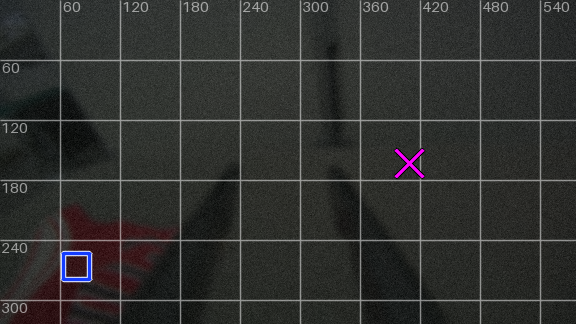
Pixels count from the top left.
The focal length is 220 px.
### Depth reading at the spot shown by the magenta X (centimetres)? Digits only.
29.8

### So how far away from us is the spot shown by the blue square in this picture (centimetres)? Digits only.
18.9

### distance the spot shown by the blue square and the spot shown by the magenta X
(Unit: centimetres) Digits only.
38.3

